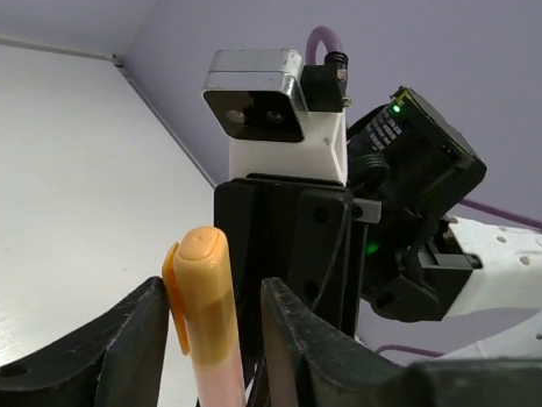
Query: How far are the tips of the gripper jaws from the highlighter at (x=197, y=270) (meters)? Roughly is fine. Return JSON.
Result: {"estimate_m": 0.02}
